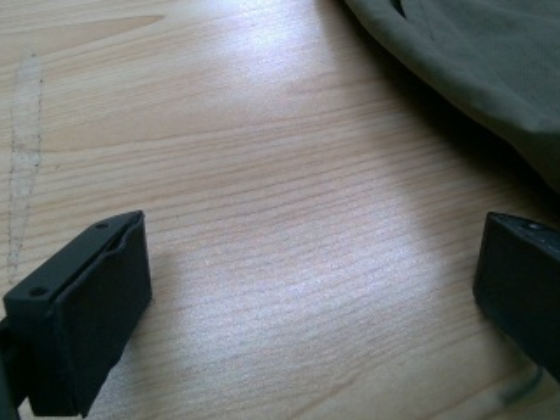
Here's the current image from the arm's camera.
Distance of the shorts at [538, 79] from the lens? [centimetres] 12.6 centimetres
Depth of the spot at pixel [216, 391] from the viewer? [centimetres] 9.1 centimetres
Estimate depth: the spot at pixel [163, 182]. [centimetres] 11.7 centimetres
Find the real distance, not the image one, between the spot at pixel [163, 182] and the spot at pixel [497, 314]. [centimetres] 9.6 centimetres
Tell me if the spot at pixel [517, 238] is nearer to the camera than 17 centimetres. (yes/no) Yes
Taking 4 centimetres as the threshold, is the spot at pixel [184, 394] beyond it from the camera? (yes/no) Yes
